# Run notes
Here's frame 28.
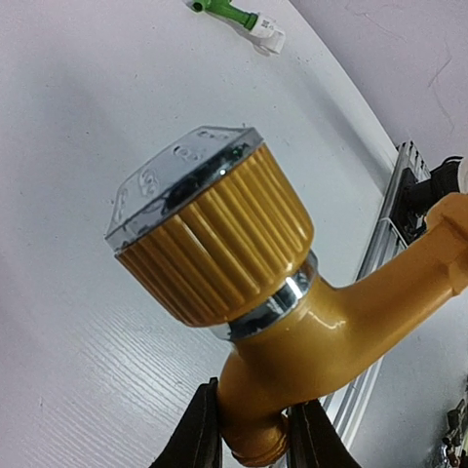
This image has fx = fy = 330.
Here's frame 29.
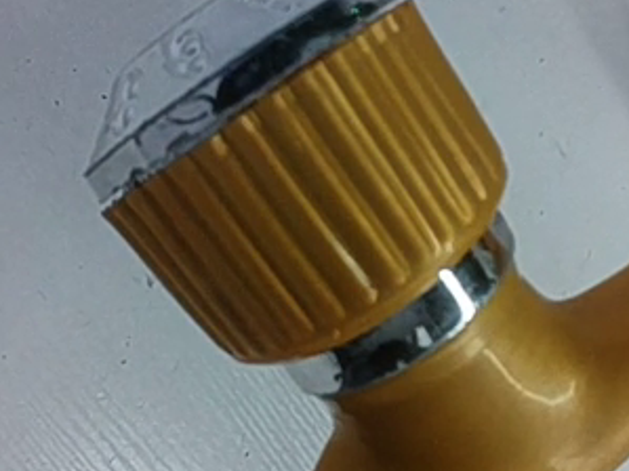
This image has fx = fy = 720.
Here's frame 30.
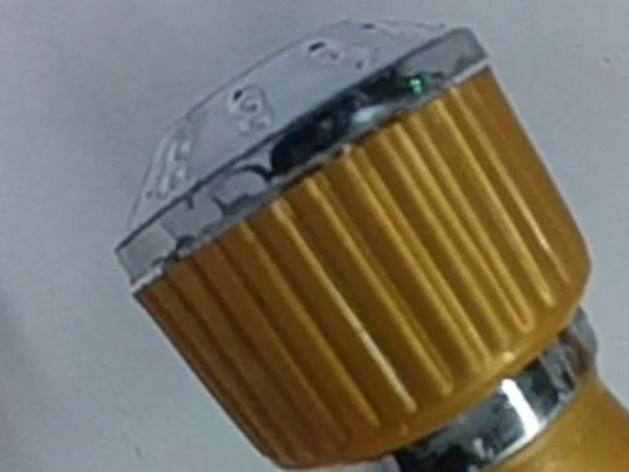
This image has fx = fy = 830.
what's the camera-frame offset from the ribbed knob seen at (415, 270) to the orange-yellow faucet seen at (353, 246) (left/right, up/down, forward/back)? Left 4mm, then up 2mm, then back 2mm
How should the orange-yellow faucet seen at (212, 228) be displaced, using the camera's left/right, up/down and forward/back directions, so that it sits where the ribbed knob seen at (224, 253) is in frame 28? Right 2mm, then down 4mm, then forward 1mm
